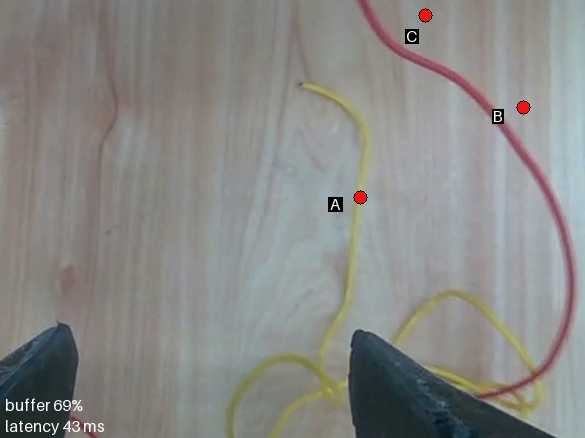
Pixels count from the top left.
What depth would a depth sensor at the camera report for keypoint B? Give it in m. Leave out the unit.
0.221
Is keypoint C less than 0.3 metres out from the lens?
yes
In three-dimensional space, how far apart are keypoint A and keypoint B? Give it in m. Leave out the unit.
0.060
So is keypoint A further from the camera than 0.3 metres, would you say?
no
